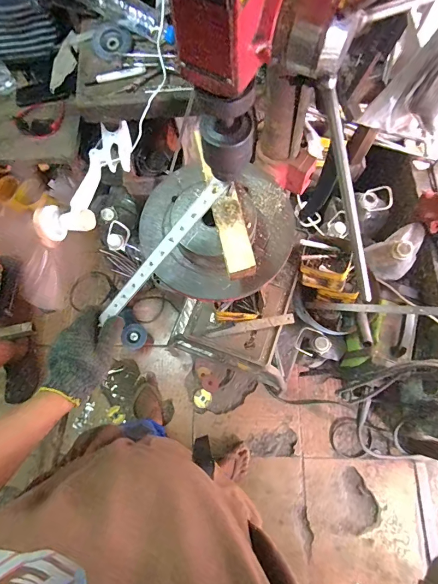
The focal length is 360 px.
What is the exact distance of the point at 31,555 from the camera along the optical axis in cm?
21.3

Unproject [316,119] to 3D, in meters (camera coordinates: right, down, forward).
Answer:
(0.287, -0.510, 1.054)

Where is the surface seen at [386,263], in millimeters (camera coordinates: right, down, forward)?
(480, -80, 1020)

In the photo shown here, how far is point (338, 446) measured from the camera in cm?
128.4

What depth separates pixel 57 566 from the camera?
0.693ft

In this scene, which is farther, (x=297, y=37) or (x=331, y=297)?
(x=331, y=297)

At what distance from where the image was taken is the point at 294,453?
1295 millimetres

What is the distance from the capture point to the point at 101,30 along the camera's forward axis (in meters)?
0.818

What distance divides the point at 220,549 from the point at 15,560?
142 mm

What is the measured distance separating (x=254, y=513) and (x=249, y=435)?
0.766 metres

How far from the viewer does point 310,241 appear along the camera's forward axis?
945 mm

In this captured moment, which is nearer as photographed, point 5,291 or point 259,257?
point 259,257

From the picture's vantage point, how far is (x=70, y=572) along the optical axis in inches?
8.33

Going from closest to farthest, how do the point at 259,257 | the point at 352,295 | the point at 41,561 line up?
1. the point at 41,561
2. the point at 259,257
3. the point at 352,295

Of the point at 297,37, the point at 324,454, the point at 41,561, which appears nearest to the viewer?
the point at 41,561

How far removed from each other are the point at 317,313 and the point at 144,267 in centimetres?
65.4

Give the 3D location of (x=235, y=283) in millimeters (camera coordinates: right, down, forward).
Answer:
(26, -13, 549)

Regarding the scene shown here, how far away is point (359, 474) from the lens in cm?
125.0

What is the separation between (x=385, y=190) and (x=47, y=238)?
0.947 meters

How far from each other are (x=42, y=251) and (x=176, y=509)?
733 millimetres

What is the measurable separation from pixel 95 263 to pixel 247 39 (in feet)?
4.133

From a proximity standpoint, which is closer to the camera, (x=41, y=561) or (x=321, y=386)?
(x=41, y=561)

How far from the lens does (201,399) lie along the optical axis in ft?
4.418
